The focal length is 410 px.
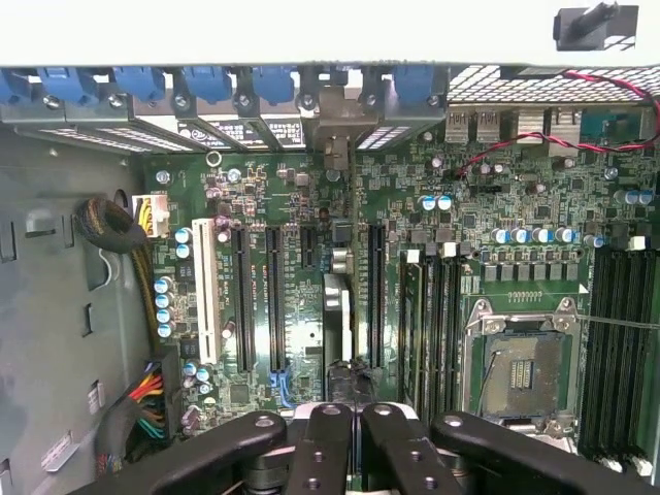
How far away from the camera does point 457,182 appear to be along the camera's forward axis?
24.4cm

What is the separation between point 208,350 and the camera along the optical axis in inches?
9.47

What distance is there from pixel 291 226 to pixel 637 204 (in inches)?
8.48

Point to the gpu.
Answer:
[339, 321]

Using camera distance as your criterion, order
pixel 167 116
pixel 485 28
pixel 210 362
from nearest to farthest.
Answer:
1. pixel 485 28
2. pixel 167 116
3. pixel 210 362

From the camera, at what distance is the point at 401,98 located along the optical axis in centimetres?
12.8

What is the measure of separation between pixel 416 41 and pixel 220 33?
1.68 inches

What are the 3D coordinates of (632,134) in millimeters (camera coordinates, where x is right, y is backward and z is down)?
(181, -240, -70)

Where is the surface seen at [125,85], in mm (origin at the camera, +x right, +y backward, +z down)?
(-60, -118, -49)

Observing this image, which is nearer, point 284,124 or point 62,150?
point 284,124

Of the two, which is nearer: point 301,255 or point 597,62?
point 597,62

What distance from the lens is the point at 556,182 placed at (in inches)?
9.68

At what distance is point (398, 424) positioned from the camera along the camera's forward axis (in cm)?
10.3

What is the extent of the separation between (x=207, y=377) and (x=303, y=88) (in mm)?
189

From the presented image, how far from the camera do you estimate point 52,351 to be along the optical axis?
164 millimetres

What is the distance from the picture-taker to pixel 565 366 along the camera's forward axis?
10.35 inches

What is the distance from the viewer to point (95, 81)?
125mm

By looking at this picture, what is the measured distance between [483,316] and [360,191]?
110 mm
